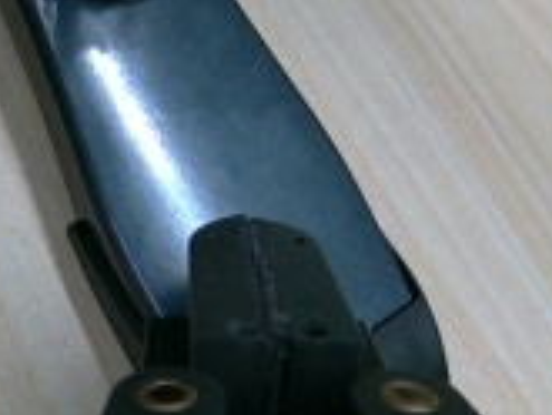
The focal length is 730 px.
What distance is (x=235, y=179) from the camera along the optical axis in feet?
0.409

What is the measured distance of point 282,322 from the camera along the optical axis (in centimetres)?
7.9

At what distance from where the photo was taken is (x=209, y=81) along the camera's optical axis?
5.15 inches

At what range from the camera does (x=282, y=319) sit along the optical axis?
0.261 feet

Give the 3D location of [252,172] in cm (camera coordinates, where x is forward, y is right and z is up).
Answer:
(12.6, -0.4, 0.6)

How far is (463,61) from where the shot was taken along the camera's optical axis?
179 mm

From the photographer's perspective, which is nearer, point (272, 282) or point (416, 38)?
point (272, 282)

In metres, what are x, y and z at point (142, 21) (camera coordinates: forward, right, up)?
(0.131, -0.024, 0.034)

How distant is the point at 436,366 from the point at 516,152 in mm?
69

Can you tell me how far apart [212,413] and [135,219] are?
0.055 m

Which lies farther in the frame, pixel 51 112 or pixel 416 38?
pixel 416 38

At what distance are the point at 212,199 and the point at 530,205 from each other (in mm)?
80

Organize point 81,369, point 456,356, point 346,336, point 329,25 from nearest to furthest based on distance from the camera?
point 346,336
point 81,369
point 456,356
point 329,25

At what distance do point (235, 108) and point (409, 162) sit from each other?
0.154ft

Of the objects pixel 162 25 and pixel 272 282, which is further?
pixel 162 25

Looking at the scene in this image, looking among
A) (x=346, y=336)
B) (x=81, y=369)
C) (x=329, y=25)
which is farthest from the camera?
(x=329, y=25)

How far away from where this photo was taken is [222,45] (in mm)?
135

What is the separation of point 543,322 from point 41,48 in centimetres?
11.2

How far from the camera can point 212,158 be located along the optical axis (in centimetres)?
12.5

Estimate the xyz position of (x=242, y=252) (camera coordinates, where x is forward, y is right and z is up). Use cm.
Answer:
(9.2, -0.4, -0.6)

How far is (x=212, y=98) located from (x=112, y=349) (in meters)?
0.047

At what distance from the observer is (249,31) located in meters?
0.139

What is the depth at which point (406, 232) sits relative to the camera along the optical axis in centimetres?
15.2
